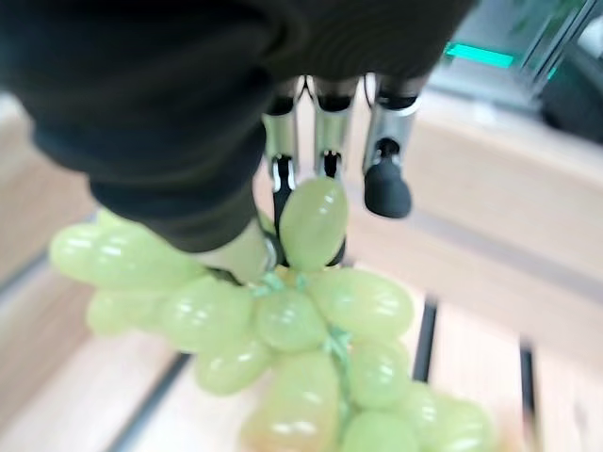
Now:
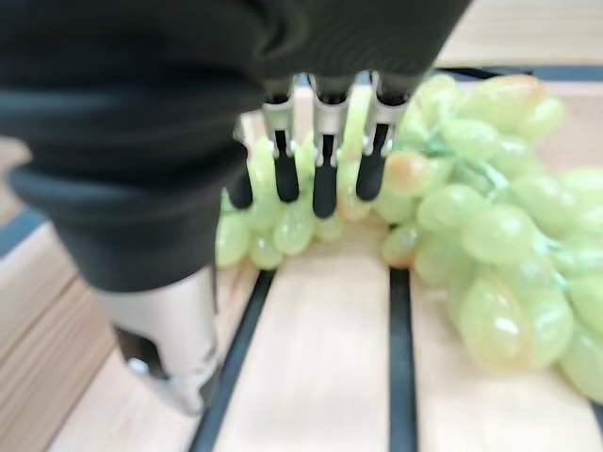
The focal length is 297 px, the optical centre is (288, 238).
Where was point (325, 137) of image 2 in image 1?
moved
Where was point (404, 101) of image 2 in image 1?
on the gripper
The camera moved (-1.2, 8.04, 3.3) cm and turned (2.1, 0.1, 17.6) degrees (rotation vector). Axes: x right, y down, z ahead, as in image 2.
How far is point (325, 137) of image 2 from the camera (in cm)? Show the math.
Same point in image 1: it moved, so can't triangulate
Depth by eye: about 13.6 cm
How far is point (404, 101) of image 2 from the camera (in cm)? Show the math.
Same point in image 1: it moves with the camera, so can't triangulate
Depth by eye: about 11.1 cm
